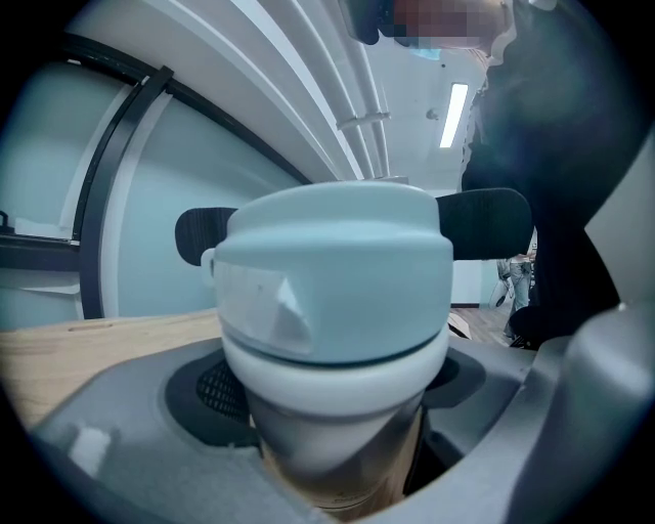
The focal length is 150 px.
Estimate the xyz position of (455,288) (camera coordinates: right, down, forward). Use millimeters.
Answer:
(2626, 575, 2711)

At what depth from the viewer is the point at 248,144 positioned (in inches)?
34.21

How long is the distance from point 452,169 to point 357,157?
111.01 inches

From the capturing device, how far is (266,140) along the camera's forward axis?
0.916 meters

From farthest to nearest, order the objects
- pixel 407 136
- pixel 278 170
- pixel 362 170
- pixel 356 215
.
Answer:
pixel 407 136, pixel 362 170, pixel 278 170, pixel 356 215

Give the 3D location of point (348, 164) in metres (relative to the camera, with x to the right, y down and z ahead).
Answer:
(0.195, -1.082, 1.557)

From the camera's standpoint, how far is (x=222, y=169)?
28.97 inches

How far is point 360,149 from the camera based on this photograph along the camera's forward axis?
1288 mm

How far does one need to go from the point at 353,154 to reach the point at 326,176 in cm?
35.4

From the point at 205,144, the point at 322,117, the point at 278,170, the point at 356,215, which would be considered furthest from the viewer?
the point at 278,170

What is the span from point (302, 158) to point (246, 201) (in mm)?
614

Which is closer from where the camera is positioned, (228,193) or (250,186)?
(228,193)

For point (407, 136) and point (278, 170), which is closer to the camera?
point (278, 170)

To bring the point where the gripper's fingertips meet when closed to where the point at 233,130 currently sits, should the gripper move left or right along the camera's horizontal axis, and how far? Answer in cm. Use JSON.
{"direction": "left", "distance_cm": 63.2}

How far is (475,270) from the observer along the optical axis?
2.545 meters

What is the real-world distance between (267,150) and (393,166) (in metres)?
3.125

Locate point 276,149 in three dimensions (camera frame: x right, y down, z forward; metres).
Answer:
(-0.428, -0.878, 1.031)

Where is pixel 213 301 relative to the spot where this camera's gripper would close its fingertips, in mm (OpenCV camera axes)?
(-661, 172, 613)

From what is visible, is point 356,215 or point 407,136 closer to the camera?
point 356,215

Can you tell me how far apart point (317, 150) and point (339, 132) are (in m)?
0.277

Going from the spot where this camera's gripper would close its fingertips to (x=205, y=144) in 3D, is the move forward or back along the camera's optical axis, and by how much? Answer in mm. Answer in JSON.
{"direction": "forward", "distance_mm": 489}

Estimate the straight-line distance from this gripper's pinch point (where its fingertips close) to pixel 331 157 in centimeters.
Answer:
169.8

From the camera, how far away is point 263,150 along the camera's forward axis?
974 millimetres

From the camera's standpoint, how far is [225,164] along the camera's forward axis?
74.8cm

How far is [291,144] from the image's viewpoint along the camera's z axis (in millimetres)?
986

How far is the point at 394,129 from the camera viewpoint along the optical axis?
6.675ft

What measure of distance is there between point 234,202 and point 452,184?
381.2cm
